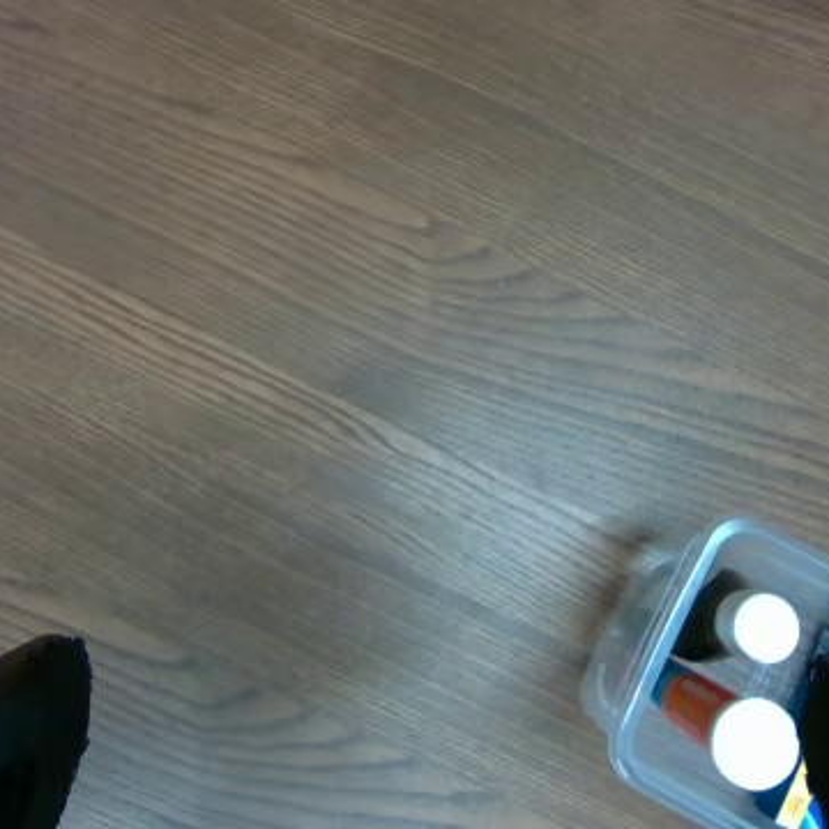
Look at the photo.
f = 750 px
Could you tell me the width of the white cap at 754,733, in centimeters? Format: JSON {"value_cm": 3.4}
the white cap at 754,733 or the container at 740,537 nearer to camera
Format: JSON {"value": "white cap"}
